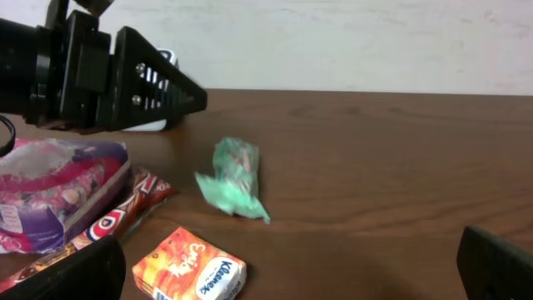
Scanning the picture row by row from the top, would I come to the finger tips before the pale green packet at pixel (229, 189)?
no
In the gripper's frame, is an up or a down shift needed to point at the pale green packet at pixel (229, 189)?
down
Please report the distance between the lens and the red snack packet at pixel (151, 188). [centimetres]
32.9 cm
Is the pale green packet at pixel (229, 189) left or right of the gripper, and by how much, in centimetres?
5.3 cm to the left
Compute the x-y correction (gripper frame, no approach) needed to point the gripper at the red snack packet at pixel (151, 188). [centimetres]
13.3 cm to the left / 10.9 cm down
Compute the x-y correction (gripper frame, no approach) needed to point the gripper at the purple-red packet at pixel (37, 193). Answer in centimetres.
20.3 cm to the left / 8.0 cm down
